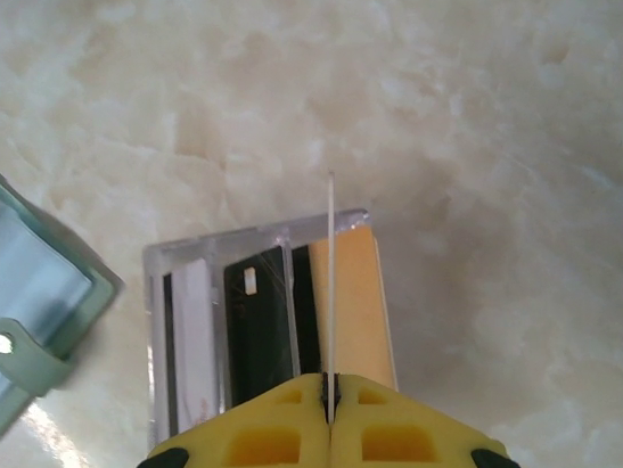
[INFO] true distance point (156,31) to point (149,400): 21 cm
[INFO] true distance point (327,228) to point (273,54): 14 cm
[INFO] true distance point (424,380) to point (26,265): 22 cm
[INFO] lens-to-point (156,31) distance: 28 cm
